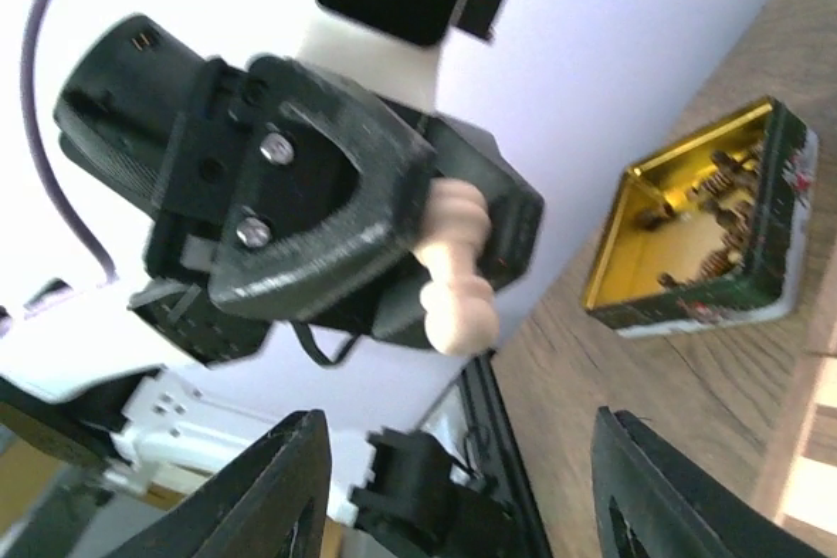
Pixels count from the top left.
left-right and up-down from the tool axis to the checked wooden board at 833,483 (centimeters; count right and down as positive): (18, 15)
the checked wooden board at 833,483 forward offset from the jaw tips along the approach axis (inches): 5
